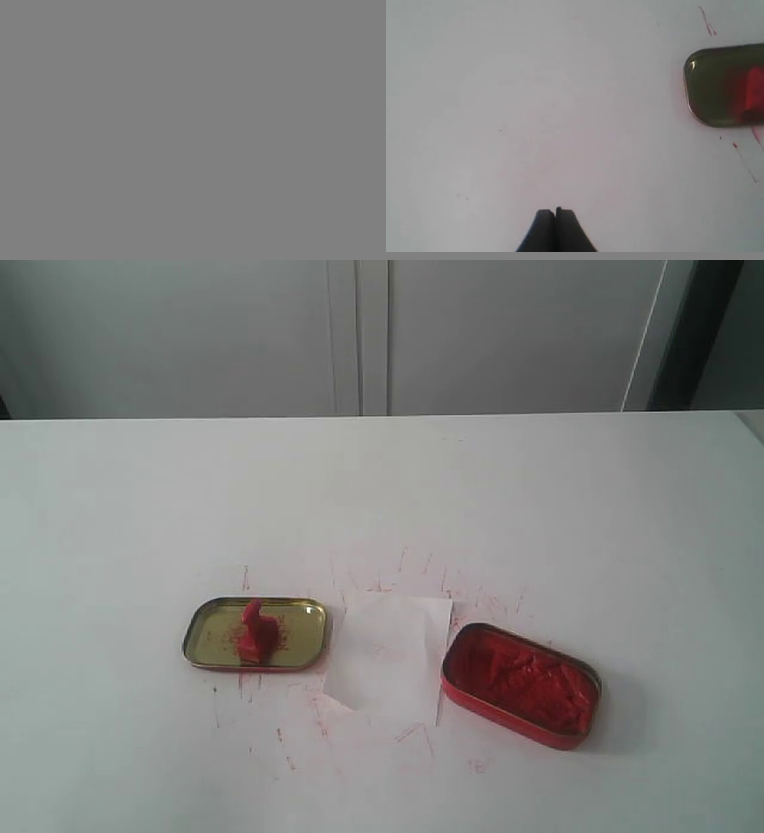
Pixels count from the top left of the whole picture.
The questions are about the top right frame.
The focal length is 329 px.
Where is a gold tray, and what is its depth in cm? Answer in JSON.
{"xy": [715, 83], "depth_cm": 33.9}
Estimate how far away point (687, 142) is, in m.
0.326
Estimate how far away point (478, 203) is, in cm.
32.4
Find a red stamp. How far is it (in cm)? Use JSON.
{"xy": [755, 90], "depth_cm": 33.4}
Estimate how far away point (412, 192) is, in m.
0.331
